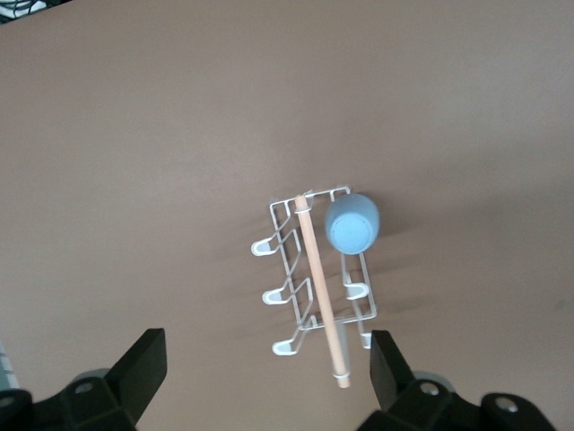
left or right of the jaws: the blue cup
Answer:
Right!
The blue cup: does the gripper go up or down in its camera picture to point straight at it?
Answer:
Up in the wrist-cam view.
